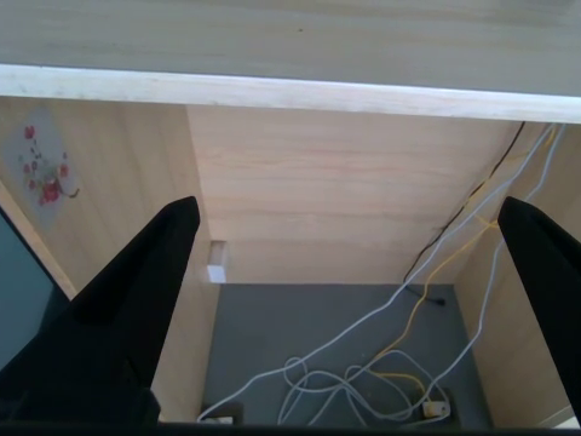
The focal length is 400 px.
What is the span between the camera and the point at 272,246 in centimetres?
109.8

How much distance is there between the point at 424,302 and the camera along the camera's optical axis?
117.4 centimetres

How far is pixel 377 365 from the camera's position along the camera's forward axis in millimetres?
1066

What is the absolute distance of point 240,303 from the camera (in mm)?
1173

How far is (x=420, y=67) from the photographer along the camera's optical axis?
0.773 ft

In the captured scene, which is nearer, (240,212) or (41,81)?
(41,81)

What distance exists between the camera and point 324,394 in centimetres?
102.4

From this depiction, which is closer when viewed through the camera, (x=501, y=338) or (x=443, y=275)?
(x=501, y=338)

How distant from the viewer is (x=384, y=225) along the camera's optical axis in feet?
3.391

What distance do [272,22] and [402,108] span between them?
0.340 feet

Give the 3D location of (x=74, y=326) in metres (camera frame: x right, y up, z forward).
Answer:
(-0.044, -0.022, 0.085)

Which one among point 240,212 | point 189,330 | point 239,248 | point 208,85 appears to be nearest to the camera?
point 208,85

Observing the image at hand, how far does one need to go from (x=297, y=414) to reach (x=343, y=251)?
0.440 metres

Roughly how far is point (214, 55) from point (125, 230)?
14.23 inches

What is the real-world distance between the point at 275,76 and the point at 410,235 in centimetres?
90.8

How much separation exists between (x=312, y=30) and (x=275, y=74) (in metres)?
0.056

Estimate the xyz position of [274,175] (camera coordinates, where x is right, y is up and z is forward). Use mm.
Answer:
(-35, 96, 913)

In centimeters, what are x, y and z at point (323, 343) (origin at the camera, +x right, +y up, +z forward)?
(9.5, -35.3, 110.2)

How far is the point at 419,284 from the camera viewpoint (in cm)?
120.8

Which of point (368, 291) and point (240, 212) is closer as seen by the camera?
point (240, 212)

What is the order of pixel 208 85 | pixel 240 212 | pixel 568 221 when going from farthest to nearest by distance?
1. pixel 240 212
2. pixel 568 221
3. pixel 208 85

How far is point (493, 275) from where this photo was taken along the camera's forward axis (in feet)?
3.271

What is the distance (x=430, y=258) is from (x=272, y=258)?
0.451m
